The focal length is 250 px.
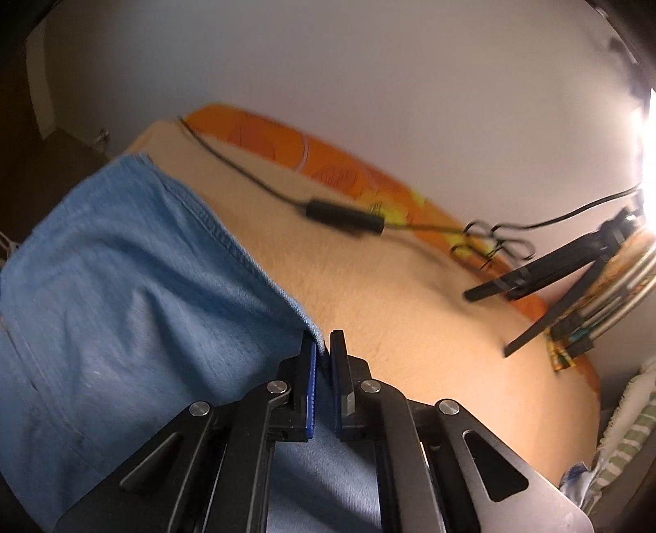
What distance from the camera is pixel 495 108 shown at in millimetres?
159

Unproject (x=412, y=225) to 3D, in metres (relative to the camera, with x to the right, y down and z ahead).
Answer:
(0.092, -0.048, 0.250)

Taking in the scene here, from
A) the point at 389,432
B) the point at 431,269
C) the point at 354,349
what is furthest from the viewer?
the point at 431,269

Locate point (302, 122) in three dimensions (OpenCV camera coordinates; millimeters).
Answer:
(-26, -178, 265)

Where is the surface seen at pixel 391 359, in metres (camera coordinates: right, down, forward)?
(0.050, 0.066, 0.176)

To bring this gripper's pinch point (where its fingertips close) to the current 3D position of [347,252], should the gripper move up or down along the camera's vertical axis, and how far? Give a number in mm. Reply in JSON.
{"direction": "up", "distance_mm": 50}

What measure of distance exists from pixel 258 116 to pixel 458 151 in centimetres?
24.6

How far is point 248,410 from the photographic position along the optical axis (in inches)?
2.45

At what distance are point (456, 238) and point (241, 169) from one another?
0.24 metres

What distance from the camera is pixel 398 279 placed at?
0.21 m

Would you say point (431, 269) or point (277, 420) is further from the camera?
point (431, 269)

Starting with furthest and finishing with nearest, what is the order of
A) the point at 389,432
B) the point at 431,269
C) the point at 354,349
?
the point at 431,269 → the point at 354,349 → the point at 389,432

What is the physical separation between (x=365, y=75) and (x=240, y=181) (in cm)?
16.4

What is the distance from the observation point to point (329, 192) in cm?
23.8

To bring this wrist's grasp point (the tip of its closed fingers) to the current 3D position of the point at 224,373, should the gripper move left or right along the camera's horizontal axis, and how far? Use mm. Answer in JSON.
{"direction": "left", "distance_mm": 54}

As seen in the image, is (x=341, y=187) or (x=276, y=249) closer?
(x=276, y=249)

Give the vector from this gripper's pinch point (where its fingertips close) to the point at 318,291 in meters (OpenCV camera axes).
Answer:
(-0.004, -0.020, 0.054)

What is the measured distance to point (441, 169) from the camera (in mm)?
242

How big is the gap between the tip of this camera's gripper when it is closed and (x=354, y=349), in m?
0.05

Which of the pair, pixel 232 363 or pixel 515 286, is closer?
pixel 232 363

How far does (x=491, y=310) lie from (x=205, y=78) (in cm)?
47.2

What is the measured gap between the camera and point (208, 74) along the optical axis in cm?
24.1

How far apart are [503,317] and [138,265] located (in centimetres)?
35.3

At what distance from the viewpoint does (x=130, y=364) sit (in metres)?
0.12

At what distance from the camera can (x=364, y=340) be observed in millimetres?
177

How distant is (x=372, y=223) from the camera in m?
0.22

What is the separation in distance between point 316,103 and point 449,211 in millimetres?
203
